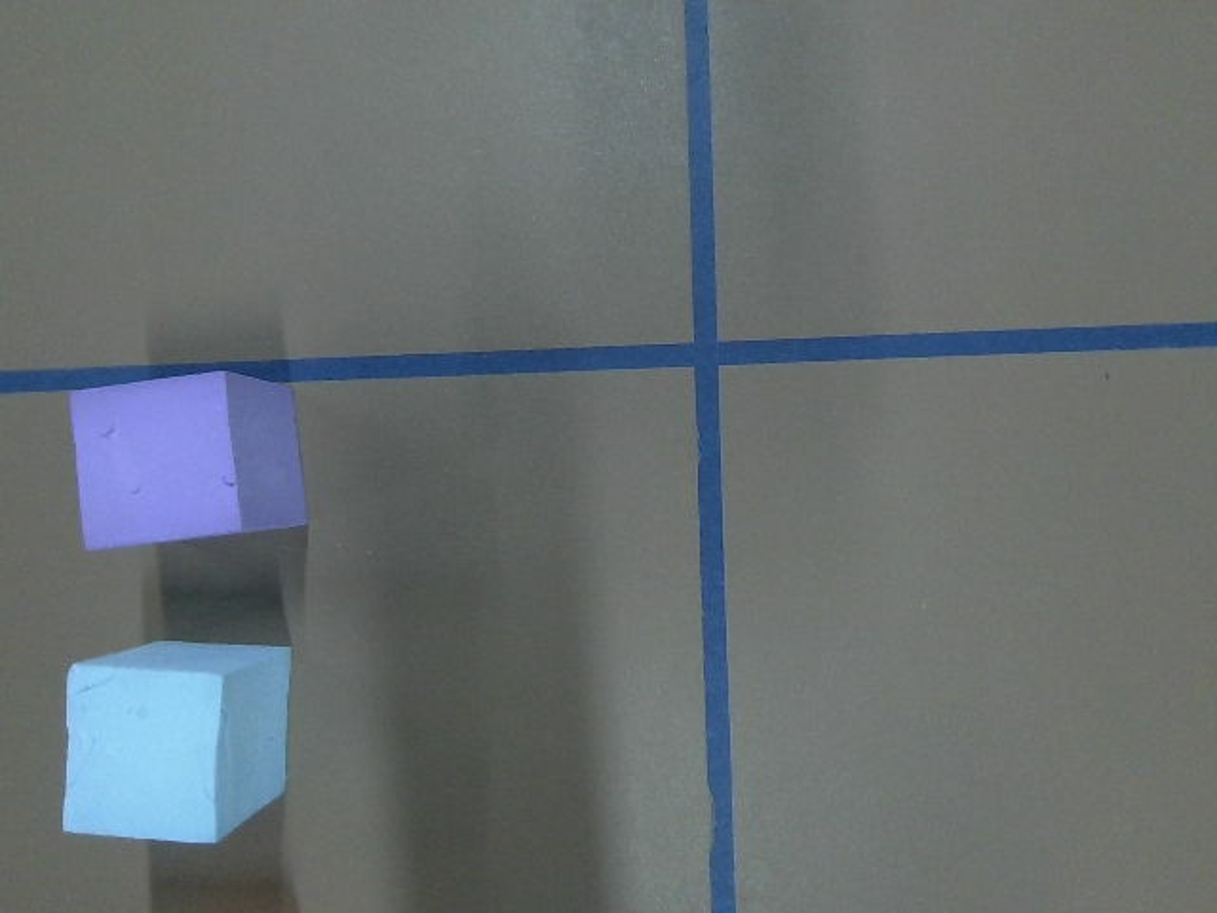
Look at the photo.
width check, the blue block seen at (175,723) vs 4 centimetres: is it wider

yes

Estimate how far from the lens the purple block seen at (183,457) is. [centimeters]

~32.4 centimetres

